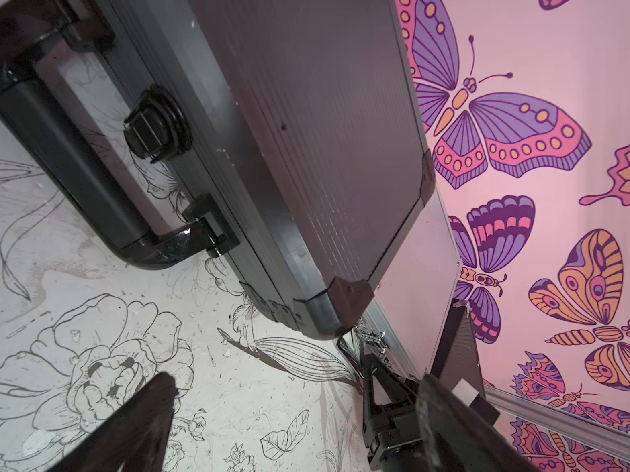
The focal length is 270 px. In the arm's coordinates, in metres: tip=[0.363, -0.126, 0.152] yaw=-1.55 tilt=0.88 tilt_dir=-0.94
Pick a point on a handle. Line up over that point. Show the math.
Handle: pixel (13, 37)
Where the gripper would land: (160, 309)
Offset right in the image ≈ -0.071 m
Offset up in the image ≈ 0.138 m
Image right, in the arm's axes = (cos(yaw), sin(yaw)) = (cos(-1.55), sin(-1.55)) = (0.021, -1.000)
Image up, in the arm's axes = (-sin(yaw), cos(yaw)) = (1.000, 0.021)
Move = offset right · image right + offset up · image up = -0.071 · (0.021, -1.000) + 0.138 · (1.000, 0.021) = (0.137, 0.074) m
New position = tip + move = (0.363, -0.126) + (0.137, 0.074) = (0.500, -0.052) m
Length of the move = √(0.137² + 0.074²) = 0.156 m
Already lined up (within 0.02 m)? 0.156 ≥ 0.02, so no
